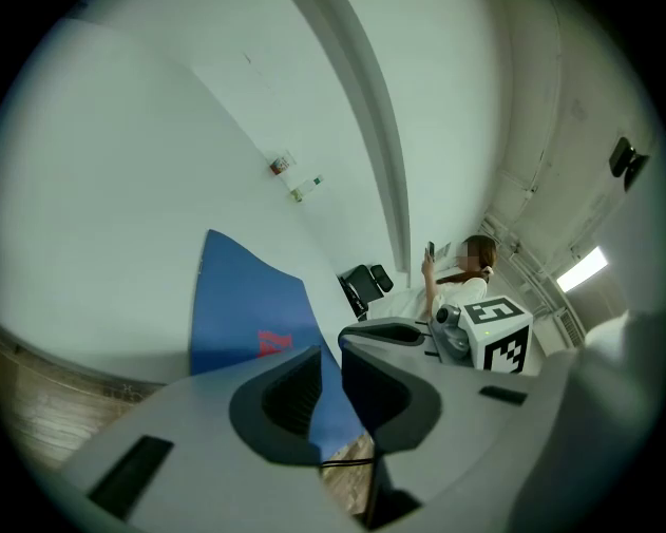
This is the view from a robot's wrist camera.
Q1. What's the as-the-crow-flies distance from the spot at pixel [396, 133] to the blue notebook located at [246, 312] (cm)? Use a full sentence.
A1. The spot at pixel [396, 133] and the blue notebook located at [246, 312] are 109 centimeters apart.

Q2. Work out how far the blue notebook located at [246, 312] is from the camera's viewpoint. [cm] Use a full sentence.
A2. The blue notebook located at [246, 312] is at a depth of 12 centimeters.

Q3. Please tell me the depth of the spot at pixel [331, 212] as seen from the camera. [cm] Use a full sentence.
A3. From the viewpoint of this photo, the spot at pixel [331, 212] is 115 centimeters away.

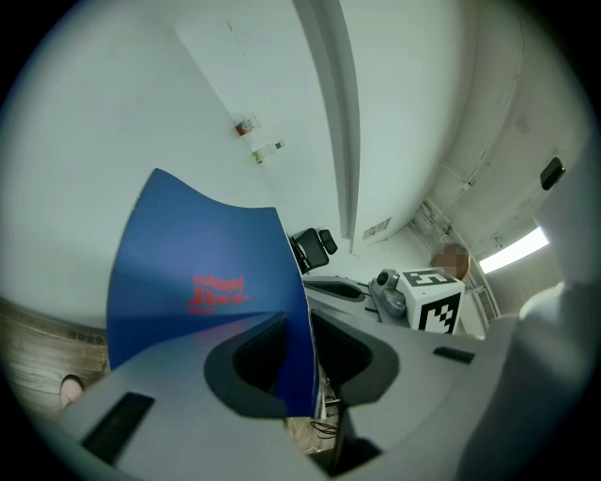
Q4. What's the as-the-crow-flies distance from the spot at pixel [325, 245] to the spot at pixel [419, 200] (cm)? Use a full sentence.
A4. The spot at pixel [325, 245] and the spot at pixel [419, 200] are 192 centimeters apart.

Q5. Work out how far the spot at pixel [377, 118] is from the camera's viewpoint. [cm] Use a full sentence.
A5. The spot at pixel [377, 118] is at a depth of 71 centimeters.

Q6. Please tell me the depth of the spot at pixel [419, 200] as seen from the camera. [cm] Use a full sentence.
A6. From the viewpoint of this photo, the spot at pixel [419, 200] is 201 centimeters away.

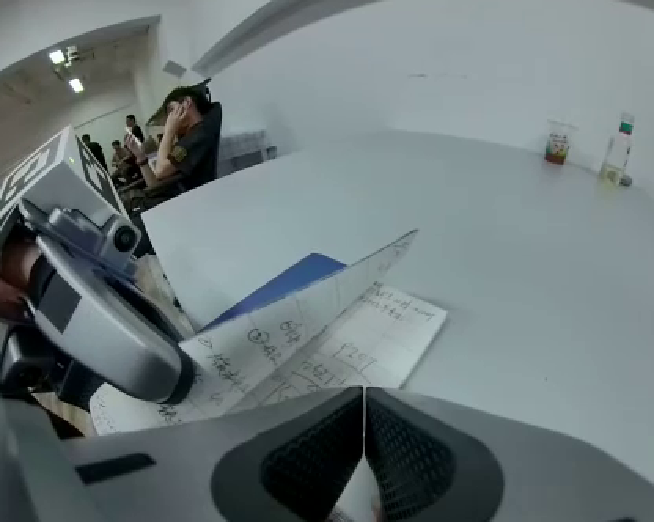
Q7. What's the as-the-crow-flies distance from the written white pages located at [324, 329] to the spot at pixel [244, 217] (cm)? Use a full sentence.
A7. The written white pages located at [324, 329] and the spot at pixel [244, 217] are 25 centimeters apart.

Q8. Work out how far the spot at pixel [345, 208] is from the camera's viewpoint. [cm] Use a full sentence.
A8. The spot at pixel [345, 208] is at a depth of 33 centimeters.

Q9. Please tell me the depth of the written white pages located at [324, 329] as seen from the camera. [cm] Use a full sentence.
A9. From the viewpoint of this photo, the written white pages located at [324, 329] is 17 centimeters away.

